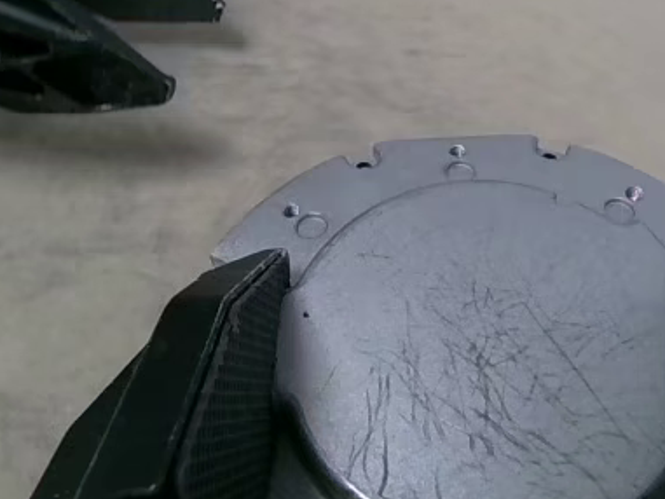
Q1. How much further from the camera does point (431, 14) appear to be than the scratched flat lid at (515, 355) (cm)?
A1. Around 8.8 cm, I think.

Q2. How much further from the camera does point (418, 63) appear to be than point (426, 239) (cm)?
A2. Around 6.2 cm, I think.

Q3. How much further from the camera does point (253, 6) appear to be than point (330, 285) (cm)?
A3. Around 7.8 cm, I think.

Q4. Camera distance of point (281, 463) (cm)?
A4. It's roughly 9.0 cm from the lens.

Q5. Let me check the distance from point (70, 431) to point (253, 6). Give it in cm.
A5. They're about 13.8 cm apart.

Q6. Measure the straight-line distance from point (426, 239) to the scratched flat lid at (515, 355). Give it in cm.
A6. ~2.3 cm

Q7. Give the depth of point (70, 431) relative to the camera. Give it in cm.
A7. It's about 6.9 cm away.

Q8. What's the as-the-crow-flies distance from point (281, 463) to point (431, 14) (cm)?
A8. About 13.1 cm, straight-line.

